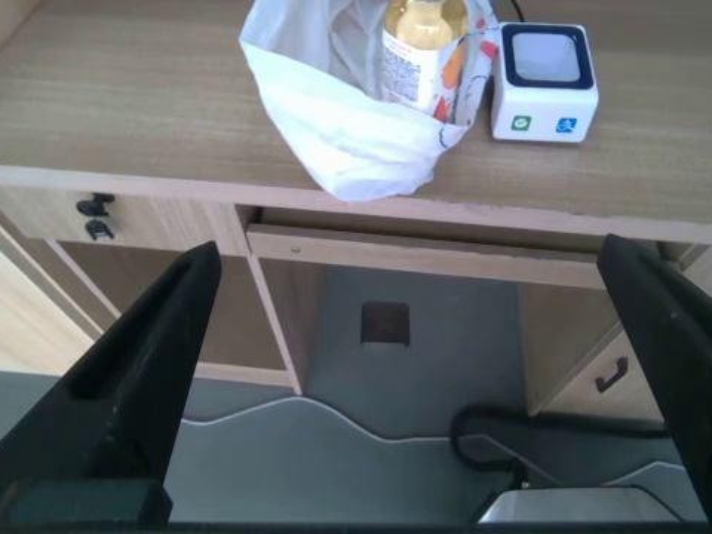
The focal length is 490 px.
**Range to the point at x=346, y=221? Measure in cm. Return JSON.**
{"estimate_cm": 55.4}

**Give a pixel on any drawer, and its distance along the optical axis in cm. Return JSON.**
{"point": [423, 255], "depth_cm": 56.2}

